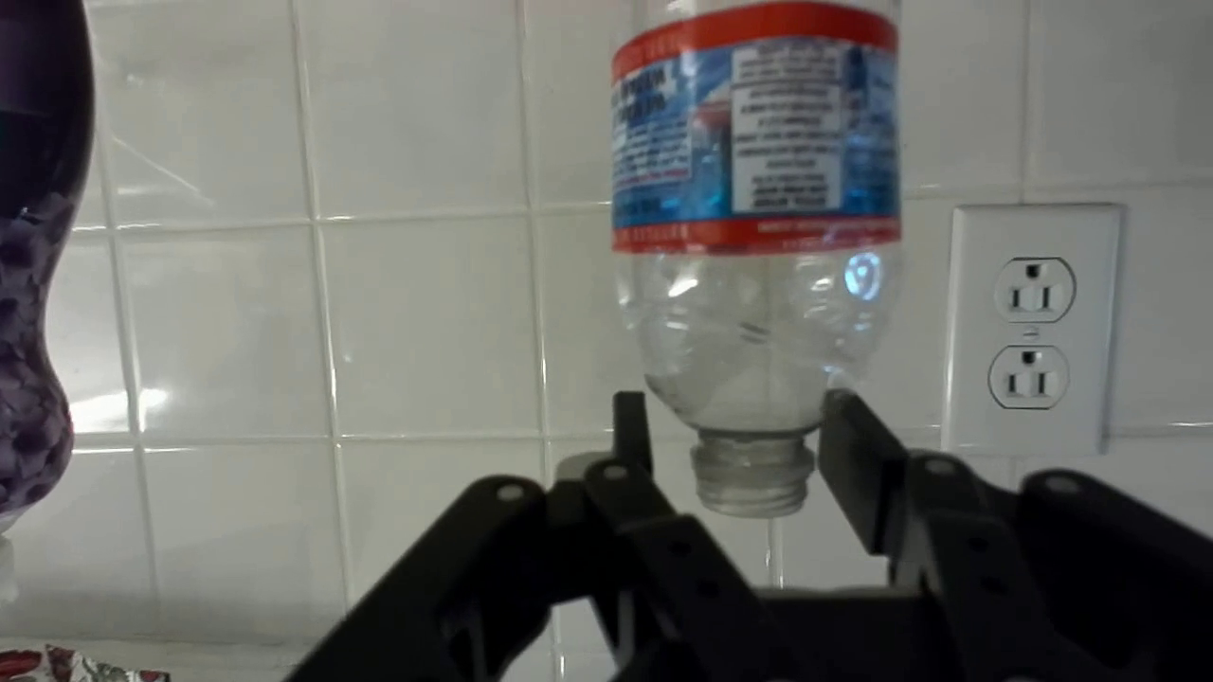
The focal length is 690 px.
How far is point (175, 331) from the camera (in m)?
0.356
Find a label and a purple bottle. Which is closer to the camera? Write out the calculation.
Label: at (755, 86), depth ≈ 13.1 cm
Purple bottle: at (44, 31), depth ≈ 19.9 cm
Comparison: 13.1 < 19.9
Answer: label
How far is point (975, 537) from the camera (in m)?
0.098
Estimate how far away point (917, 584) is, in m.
0.105
